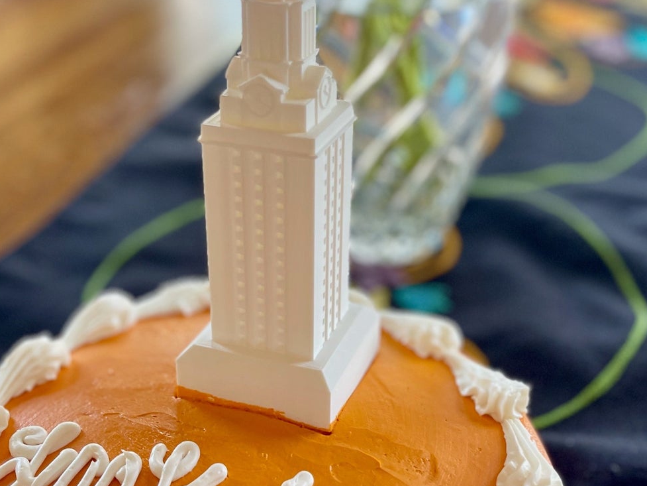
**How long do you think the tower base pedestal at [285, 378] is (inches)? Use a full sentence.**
The maximum extent of the tower base pedestal at [285, 378] is roughly 2.7 inches.

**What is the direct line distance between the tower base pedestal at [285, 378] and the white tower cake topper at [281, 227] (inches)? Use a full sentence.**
From the tower base pedestal at [285, 378] to the white tower cake topper at [281, 227] it is 2.2 inches.

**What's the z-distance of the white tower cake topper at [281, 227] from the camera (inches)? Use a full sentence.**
The picture puts the white tower cake topper at [281, 227] at a depth of 18.9 inches.

